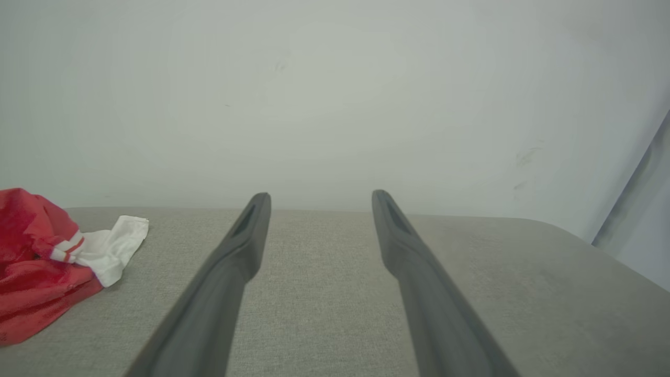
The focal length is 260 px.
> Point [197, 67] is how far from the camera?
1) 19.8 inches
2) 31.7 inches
1) 19.8 inches
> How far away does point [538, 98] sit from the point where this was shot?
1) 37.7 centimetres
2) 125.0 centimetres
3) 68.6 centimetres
3) 68.6 centimetres
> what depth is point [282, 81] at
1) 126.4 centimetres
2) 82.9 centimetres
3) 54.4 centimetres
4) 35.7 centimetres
3) 54.4 centimetres
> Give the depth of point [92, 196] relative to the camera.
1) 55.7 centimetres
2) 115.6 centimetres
1) 55.7 centimetres
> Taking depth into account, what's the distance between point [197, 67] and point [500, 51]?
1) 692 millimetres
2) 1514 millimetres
1) 692 millimetres
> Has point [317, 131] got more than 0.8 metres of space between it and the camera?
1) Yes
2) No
2) No
